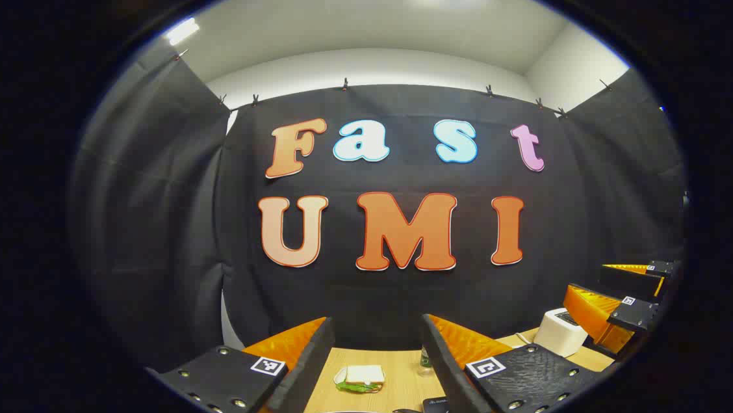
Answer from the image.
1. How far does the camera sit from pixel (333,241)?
707 millimeters
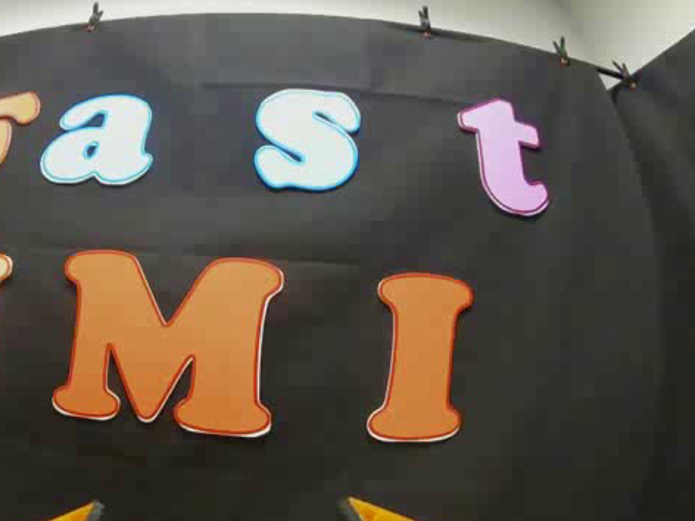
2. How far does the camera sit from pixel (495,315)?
837 millimeters
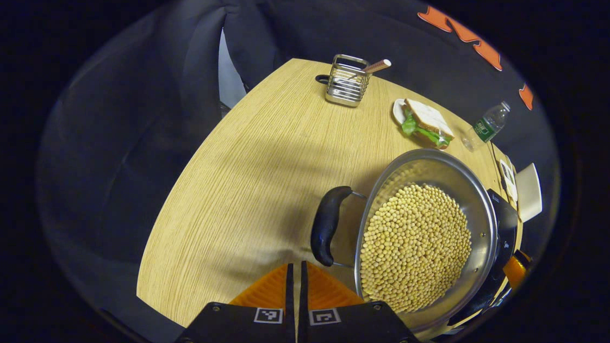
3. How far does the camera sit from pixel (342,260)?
175 millimeters
